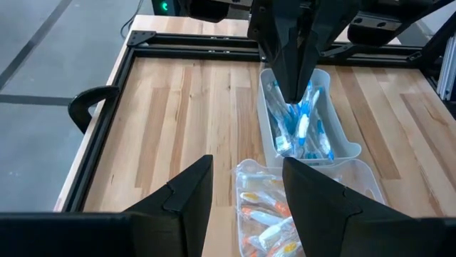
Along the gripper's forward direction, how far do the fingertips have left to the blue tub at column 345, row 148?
Approximately 25.6 cm.
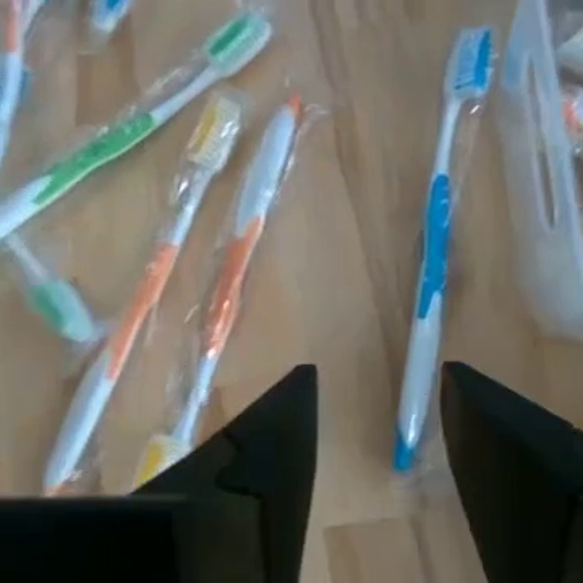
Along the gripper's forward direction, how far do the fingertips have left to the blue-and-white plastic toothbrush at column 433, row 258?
Approximately 11.0 cm.
